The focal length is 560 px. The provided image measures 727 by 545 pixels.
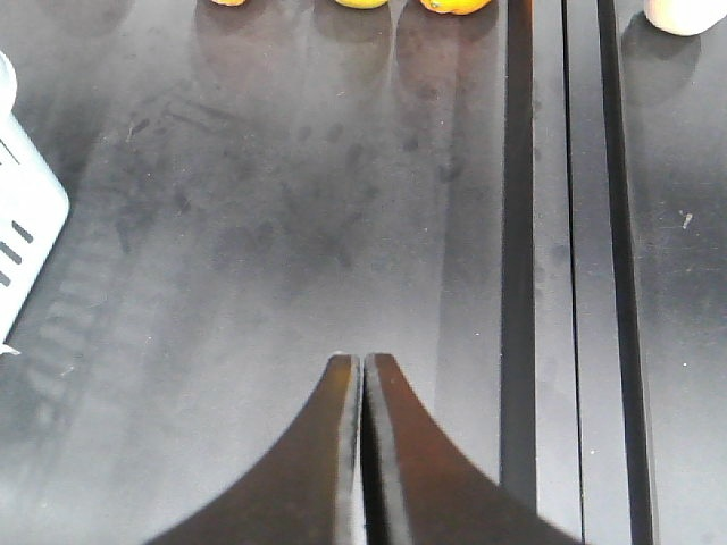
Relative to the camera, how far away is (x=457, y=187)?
452 millimetres

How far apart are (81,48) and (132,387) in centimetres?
31.2

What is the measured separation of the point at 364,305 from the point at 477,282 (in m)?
0.09

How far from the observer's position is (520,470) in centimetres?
33.3

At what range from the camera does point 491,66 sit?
506 millimetres

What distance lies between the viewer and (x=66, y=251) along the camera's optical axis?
0.42 m

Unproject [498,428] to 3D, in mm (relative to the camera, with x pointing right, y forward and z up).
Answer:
(86, 373, -115)

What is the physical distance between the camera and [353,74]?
0.50 m

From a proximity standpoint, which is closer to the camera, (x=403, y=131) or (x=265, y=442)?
(x=265, y=442)

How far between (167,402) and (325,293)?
128 mm

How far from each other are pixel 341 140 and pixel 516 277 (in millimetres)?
186

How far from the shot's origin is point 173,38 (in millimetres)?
512

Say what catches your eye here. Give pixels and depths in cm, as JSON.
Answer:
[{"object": "raised divider", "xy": [551, 227], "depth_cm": 36.1}]

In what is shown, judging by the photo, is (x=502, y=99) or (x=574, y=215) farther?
(x=502, y=99)

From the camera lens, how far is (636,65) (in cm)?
51.4

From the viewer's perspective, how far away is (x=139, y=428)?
1.208 ft

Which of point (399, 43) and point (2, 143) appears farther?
point (399, 43)

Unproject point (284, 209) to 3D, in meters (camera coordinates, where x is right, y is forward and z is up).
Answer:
(-0.064, 0.440, 0.035)
